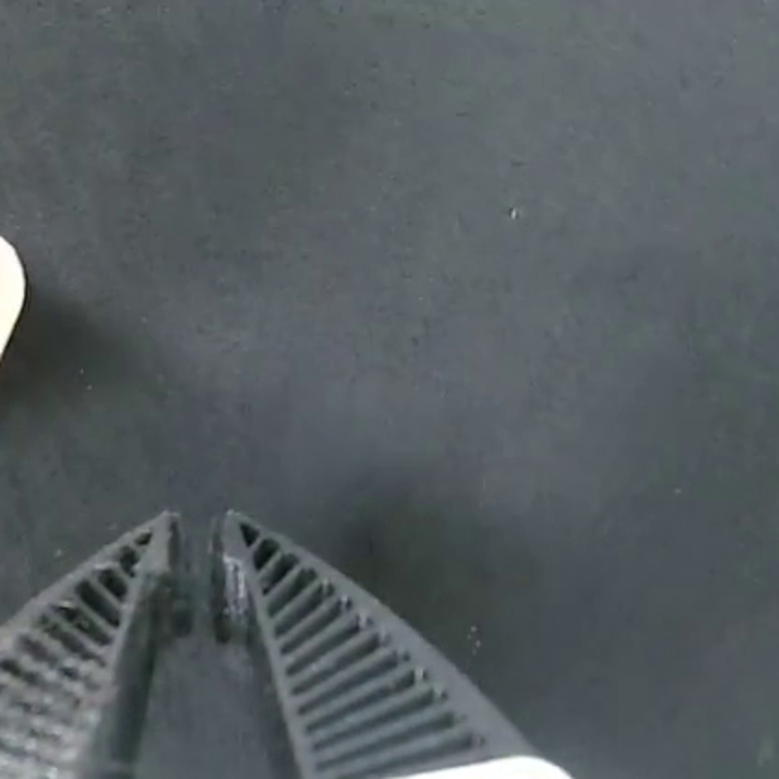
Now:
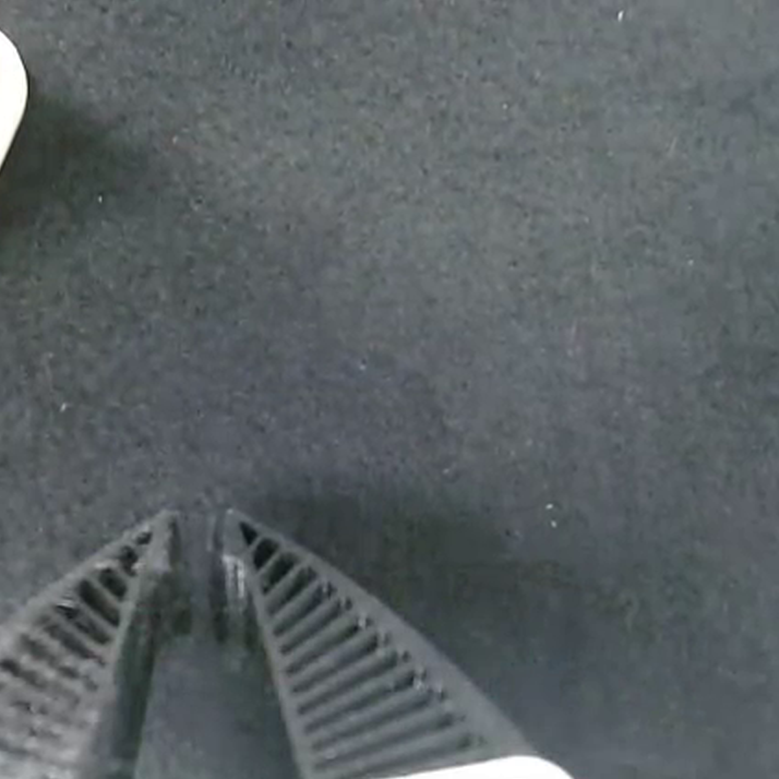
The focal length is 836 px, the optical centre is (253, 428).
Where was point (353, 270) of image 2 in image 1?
[298, 436]
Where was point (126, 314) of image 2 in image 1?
[109, 477]
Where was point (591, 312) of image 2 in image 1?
[493, 469]
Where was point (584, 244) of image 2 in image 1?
[486, 412]
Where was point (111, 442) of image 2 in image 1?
hidden
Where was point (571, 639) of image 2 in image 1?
hidden
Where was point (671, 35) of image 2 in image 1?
[552, 240]
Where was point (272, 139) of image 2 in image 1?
[230, 329]
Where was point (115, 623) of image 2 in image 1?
on the gripper
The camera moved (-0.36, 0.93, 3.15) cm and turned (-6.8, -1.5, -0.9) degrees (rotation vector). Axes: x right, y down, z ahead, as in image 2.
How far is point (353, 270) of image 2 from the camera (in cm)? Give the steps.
Match in image 1: (298, 436)
Lens distortion: small
Corrected for the turn = (298, 436) rotated by (6.8, 1.5, 0.9) degrees = (321, 337)
Parallax in y = 337 - 270 = 67 px
Pixels from centre = 337 - 428 = -91 px
Depth = (focal length × move down - pixels from centre × move ahead) / parallax = (836 × 0.93 - (-91) × 3.15) / 67 = (777.48 - (-286.65)) / 67 = 1064.13 / 67 = 15.9 cm
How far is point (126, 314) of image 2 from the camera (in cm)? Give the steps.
Match in image 1: (109, 477)
Lens distortion: small
Corrected for the turn = (109, 477) rotated by (6.8, 1.5, 0.9) degrees = (131, 376)
Parallax in y = 376 - 314 = 62 px
Pixels from centre = 376 - 428 = -52 px
Depth = (focal length × move down - pixels from centre × move ahead) / parallax = (836 × 0.93 - (-52) × 3.15) / 62 = (777.48 - (-163.8)) / 62 = 941.28 / 62 = 15.2 cm
